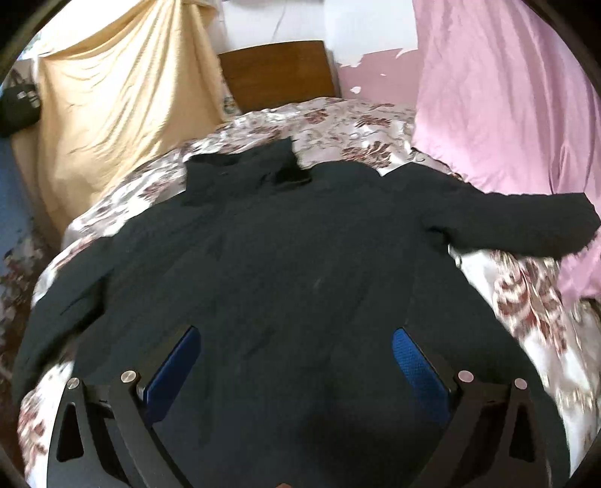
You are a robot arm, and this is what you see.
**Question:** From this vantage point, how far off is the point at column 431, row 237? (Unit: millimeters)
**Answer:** Approximately 254 mm.

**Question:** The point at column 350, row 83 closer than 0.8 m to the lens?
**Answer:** No.

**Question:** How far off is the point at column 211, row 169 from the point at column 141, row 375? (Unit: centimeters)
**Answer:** Approximately 40.6 cm.

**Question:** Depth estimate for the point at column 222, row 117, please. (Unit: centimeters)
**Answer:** Approximately 117.3 cm.

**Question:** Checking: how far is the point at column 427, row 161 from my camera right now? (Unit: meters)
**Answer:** Approximately 0.435 m.

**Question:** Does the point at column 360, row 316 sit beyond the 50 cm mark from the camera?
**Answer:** No.

